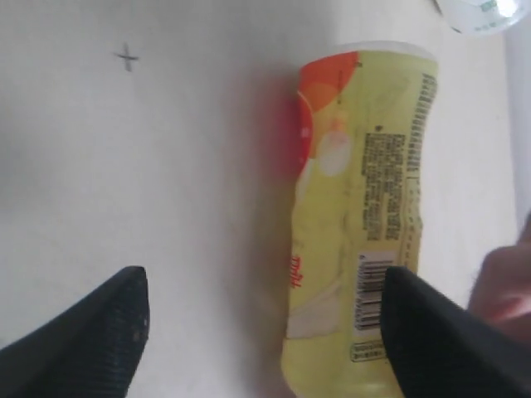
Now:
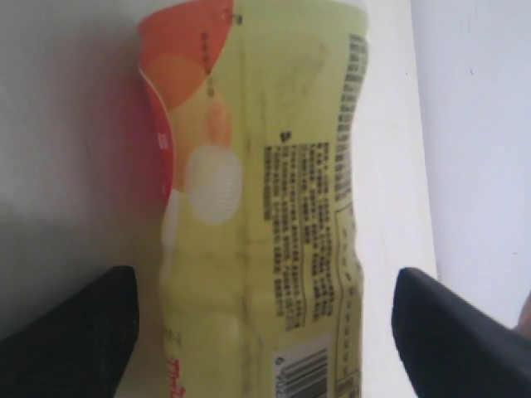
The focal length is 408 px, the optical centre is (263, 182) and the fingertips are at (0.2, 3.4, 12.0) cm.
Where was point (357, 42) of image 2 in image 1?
[427, 78]
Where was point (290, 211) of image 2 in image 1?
[377, 172]
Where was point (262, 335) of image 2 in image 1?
[353, 240]
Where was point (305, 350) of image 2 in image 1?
[379, 256]
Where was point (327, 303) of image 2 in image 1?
[395, 231]
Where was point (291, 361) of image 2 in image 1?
[369, 259]
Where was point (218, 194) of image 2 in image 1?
[335, 159]
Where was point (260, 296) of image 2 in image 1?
[354, 217]
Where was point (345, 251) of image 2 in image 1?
[410, 204]
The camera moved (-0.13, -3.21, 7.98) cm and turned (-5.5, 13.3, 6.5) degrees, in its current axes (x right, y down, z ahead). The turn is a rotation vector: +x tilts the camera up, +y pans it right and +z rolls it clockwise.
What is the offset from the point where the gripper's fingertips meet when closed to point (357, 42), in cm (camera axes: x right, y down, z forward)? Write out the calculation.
Same point in image 1: (427, 78)
Lens distortion: small
Without the rotation = (427, 78) rotated by (5.5, -13.3, -6.5) degrees = (314, 30)
Disparity in x = 314 - 357 = -43 px
Pixels from centre = 314 - 263 = 51 px
Depth = (focal length · move right - pixels from centre · move ahead) / disparity = (408 · (-0.13) - 51 · 7.98) / (-43) = (-53.04 - 406.98) / (-43) = -460.02 / (-43) = 10.7 cm
Right of the camera = (x - centre x) · depth / focal length = (357 - 263) · 10.7 / 408 = 2.5 cm
Down from the camera = (y - centre y) · depth / focal length = (42 - 182) · 10.7 / 408 = -3.7 cm
Offset = (right, down, depth) - fingertips = (2.5, -3.7, 10.7) - (0.2, 3.4, 12.0) = (2.3, -7.1, -1.3) cm
Between the fingers? no
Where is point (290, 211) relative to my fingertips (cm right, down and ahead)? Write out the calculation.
Same point in image 1: (377, 172)
Lens distortion: small
Without the rotation = (377, 172) rotated by (5.5, -13.3, -6.5) degrees = (276, 126)
Disparity in y = 126 - 211 = -85 px
Pixels from centre = 126 - 182 = -56 px
Depth = (focal length · move down - pixels from centre · move ahead) / disparity = (408 · (-3.21) - (-56) · 7.98) / (-85) = (-1309.68 - (-446.88)) / (-85) = -862.8 / (-85) = 10.2 cm
Right of the camera = (x - centre x) · depth / focal length = (290 - 263) · 10.2 / 408 = 0.7 cm
Down from the camera = (y - centre y) · depth / focal length = (211 - 182) · 10.2 / 408 = 0.7 cm
Offset = (right, down, depth) - fingertips = (0.7, 0.7, 10.2) - (0.2, 3.4, 12.0) = (0.5, -2.7, -1.8) cm
Between the fingers? no
